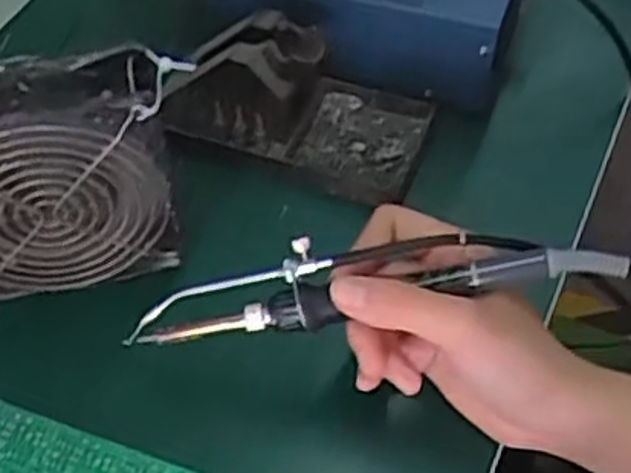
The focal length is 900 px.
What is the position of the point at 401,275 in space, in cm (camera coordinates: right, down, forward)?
(3.6, 1.7, 38.8)

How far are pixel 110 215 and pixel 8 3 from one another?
1.119 feet

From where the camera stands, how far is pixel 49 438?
0.401 m

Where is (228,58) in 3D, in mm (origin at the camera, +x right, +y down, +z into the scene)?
(-47, -95, 483)

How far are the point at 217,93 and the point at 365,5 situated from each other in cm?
9.8

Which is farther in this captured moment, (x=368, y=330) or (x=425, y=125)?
(x=425, y=125)

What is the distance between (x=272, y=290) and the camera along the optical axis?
393mm

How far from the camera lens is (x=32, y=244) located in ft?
1.438

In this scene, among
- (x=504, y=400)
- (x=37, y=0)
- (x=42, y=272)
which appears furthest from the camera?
(x=37, y=0)

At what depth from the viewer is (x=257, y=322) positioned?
393mm

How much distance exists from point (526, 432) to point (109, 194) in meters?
0.217

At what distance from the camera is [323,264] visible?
38.6cm

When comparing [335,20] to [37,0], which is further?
[37,0]

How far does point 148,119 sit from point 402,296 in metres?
0.133

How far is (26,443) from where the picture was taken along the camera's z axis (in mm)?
399

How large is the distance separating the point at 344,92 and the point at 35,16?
11.79 inches

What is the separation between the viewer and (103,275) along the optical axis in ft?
1.526

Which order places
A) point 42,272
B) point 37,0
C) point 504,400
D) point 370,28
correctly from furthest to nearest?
point 37,0 > point 370,28 > point 42,272 > point 504,400

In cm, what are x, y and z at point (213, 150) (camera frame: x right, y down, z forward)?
(-5.9, -5.0, 51.8)

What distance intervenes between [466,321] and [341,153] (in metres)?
0.172

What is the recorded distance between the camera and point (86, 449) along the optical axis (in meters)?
0.398

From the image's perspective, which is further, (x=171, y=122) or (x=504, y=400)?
(x=171, y=122)

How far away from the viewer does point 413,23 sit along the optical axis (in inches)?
19.85
